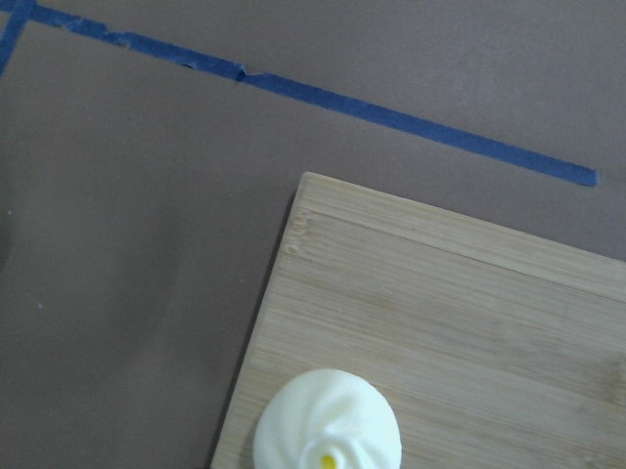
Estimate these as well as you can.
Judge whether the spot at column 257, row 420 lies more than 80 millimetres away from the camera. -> Yes
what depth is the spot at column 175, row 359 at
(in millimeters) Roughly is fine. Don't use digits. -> Two hundred eighteen millimetres
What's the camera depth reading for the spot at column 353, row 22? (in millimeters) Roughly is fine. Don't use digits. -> Two hundred fifty-two millimetres
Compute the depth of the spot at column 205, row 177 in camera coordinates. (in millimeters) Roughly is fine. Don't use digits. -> Two hundred thirty-four millimetres
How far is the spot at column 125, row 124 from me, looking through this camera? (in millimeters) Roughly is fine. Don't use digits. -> Two hundred thirty-eight millimetres
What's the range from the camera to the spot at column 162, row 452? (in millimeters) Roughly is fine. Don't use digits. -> Two hundred ten millimetres
